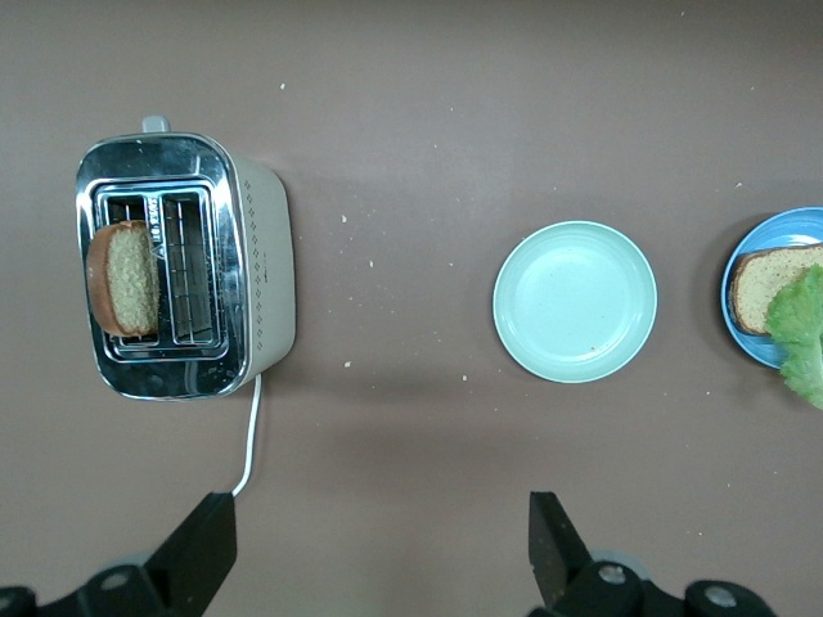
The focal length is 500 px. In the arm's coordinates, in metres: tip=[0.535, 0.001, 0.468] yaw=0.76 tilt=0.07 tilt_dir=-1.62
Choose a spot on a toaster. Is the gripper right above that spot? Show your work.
Toaster: pixel (212, 206)
Going straight down, the gripper lands at: (427, 311)
Gap right in the picture ≈ -0.187 m
Gap up in the picture ≈ 0.123 m
Picture right, in the arm's axes = (cos(yaw), sin(yaw)) = (cos(0.76), sin(0.76)) = (0.725, 0.689)
Picture up, in the arm's axes = (-sin(yaw), cos(yaw)) = (-0.689, 0.725)
Move = gap right × picture right + gap up × picture up = -0.187 × (0.725, 0.689) + 0.123 × (-0.689, 0.725) = (-0.220, -0.040) m
Goal = tip + move = (0.535, 0.001) + (-0.220, -0.040) = (0.315, -0.039) m
Length of the move = √((-0.220)² + (-0.040)²) = 0.224 m
Lined up (within 0.02 m)? 0.224 ≥ 0.02, so no
